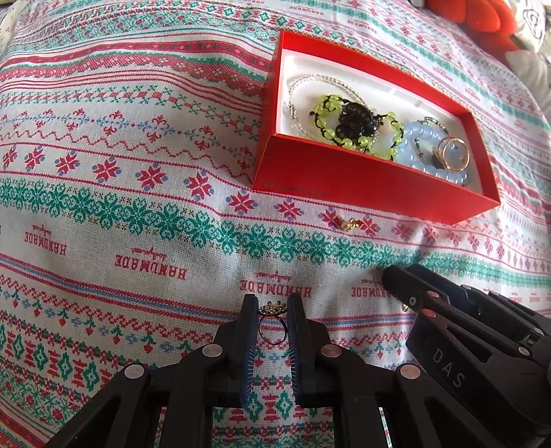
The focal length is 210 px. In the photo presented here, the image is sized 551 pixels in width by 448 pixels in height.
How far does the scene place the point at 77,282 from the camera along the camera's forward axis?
0.109m

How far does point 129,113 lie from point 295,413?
213mm

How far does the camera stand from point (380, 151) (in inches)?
5.44

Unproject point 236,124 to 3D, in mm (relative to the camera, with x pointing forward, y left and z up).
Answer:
(166, 27, 75)

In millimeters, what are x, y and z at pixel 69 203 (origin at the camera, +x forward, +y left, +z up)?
(112, 122, 17)

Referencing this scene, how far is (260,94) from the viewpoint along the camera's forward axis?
0.179 metres

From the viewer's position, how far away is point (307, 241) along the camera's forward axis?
15.2 centimetres

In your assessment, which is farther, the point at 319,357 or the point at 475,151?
the point at 475,151

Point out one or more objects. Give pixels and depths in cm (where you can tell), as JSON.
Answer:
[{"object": "patterned cloth", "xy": [138, 172], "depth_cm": 12.9}, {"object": "small gold earring", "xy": [350, 224], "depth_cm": 16.3}, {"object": "small ring", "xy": [272, 324]}]

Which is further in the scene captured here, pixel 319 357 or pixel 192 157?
pixel 192 157

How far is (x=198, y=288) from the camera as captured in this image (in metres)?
0.129

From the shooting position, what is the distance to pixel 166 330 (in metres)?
0.117

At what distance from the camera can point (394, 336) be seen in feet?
0.482

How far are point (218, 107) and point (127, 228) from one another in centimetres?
10.4

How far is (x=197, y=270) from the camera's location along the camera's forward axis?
0.132 m

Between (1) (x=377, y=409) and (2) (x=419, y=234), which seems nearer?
(1) (x=377, y=409)

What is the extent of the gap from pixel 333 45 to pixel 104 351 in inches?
9.33

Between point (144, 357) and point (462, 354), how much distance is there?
147 mm
